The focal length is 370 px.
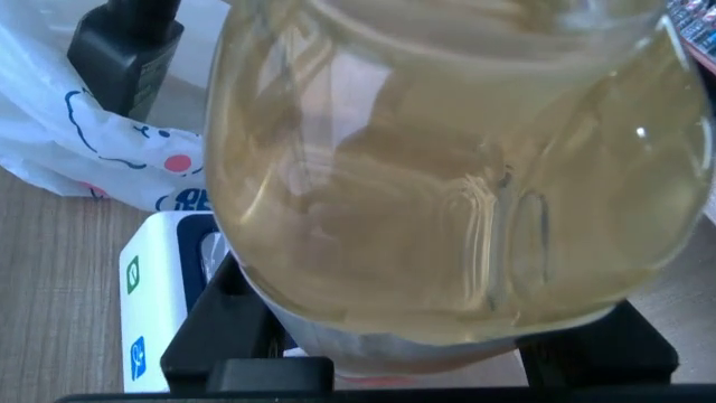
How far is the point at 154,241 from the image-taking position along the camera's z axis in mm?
195

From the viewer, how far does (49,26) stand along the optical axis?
188mm

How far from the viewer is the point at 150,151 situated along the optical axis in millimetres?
196

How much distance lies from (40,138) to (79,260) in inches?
2.77

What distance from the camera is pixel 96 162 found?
202mm

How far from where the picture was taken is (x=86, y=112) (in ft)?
0.567

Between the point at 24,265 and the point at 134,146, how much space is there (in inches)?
3.36

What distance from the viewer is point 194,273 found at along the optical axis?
19.0 cm

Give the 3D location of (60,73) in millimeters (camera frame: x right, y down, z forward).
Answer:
(-140, -61, 172)

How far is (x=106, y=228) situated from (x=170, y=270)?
7.6 centimetres

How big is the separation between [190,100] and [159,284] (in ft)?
0.661

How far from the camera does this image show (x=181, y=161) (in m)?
0.210

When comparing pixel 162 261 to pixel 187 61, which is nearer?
pixel 162 261

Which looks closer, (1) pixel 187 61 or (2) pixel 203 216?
(2) pixel 203 216

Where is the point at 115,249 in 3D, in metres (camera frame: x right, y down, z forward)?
(-0.149, 0.030, 0.225)

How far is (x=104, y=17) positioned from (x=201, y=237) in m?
0.126

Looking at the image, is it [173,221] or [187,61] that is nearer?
[173,221]

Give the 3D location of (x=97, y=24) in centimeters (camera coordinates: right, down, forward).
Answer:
(-13.4, -9.2, 18.8)

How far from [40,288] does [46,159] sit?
0.072 meters

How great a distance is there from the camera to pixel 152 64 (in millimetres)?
214

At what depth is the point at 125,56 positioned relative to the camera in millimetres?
195
